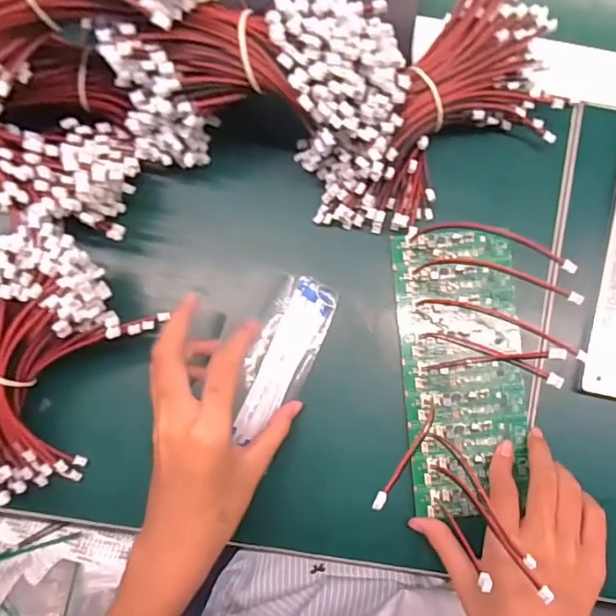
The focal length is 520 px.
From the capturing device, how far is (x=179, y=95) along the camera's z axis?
13.29 inches

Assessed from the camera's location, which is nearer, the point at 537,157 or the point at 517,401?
the point at 517,401

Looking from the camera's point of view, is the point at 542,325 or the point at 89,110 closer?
the point at 542,325

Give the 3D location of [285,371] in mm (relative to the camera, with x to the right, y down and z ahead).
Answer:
(-13, 46, 368)

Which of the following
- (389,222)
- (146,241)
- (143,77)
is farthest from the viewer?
(146,241)

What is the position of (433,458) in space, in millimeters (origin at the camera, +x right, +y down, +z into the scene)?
(86, 104, 337)

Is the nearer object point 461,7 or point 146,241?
point 461,7

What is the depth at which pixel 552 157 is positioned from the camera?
0.375 m

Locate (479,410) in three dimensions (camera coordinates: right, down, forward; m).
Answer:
(0.120, 0.071, 0.342)

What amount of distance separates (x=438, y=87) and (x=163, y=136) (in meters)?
0.176

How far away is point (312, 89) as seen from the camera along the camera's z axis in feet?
1.035

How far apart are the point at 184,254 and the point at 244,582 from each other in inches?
10.92

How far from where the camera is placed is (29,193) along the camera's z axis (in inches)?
13.94

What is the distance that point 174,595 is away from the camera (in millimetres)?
295

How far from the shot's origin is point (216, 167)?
41.7cm

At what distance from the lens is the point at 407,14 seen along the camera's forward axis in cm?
40.0

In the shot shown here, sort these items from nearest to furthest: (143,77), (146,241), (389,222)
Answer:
(143,77) → (389,222) → (146,241)

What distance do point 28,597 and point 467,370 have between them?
618mm

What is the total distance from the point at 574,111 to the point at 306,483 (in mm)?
327

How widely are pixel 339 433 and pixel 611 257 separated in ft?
0.747

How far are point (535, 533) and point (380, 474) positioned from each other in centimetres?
11.2

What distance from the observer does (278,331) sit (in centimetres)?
37.5

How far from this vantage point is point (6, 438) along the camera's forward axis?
1.144 ft
